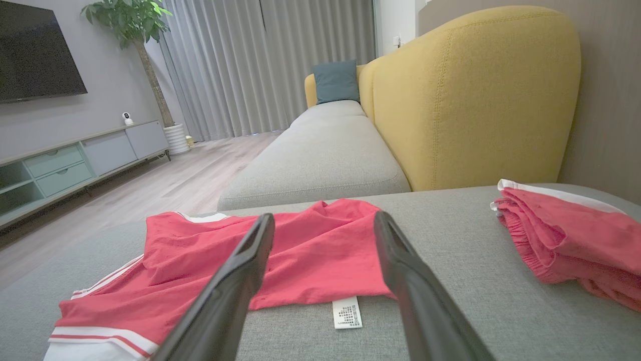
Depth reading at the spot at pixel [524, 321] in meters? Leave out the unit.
0.204

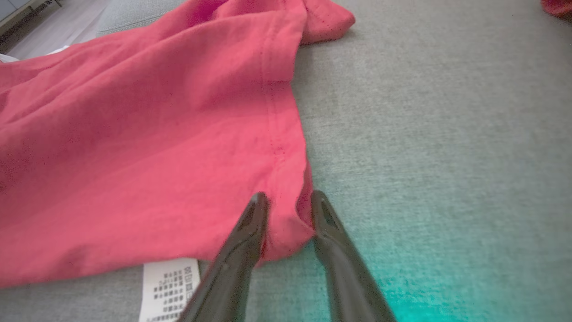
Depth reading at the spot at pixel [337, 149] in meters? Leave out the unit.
0.112

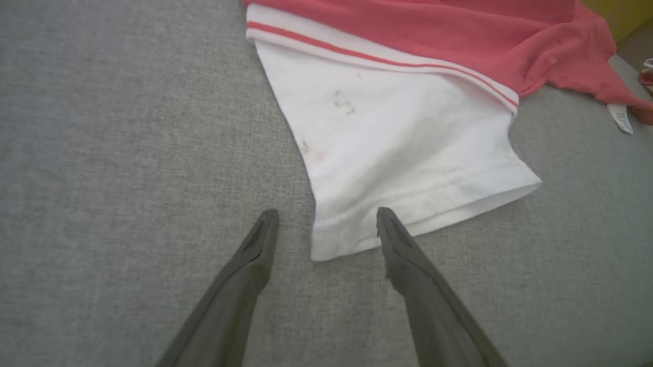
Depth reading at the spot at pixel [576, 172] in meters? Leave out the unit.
0.168

